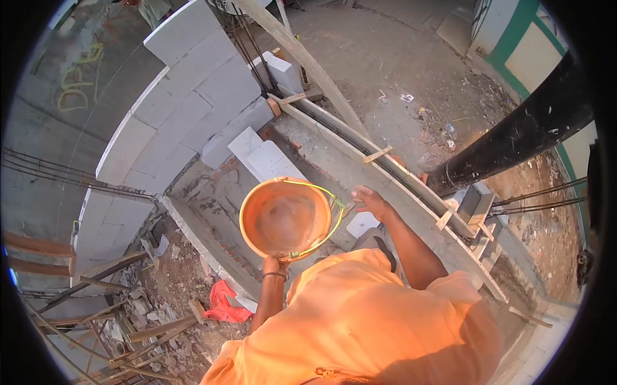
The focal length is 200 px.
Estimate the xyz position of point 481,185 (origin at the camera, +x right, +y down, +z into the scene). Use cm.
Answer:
(126.5, -2.2, 94.6)

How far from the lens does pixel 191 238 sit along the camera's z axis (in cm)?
111.8

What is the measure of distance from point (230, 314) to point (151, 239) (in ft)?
3.196

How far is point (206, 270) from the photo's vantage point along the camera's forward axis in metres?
1.119

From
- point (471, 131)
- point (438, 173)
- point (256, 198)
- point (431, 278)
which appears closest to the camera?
point (431, 278)

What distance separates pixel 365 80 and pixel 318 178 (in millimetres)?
968

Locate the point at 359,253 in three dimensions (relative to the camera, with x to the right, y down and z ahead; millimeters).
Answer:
(176, 197, 559)

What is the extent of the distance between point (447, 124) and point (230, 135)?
5.486 feet

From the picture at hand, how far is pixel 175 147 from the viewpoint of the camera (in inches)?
39.57

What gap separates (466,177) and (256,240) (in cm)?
101.2

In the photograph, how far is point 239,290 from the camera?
39.51 inches

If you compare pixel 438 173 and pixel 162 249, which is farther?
pixel 162 249

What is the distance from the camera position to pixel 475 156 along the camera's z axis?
596 mm

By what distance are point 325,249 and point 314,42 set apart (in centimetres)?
196.2

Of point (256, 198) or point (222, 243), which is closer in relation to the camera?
point (256, 198)

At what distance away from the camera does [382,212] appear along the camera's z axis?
50.7cm

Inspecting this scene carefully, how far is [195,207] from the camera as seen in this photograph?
1.433m

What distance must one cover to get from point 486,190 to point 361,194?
119.0cm

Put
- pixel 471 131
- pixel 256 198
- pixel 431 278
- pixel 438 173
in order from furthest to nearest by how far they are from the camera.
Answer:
pixel 471 131, pixel 438 173, pixel 256 198, pixel 431 278

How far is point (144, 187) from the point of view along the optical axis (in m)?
1.043

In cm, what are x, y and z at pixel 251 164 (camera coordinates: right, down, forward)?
(-31.7, -15.5, 122.4)

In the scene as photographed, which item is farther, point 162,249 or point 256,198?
point 162,249

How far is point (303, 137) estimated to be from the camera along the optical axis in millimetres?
1279
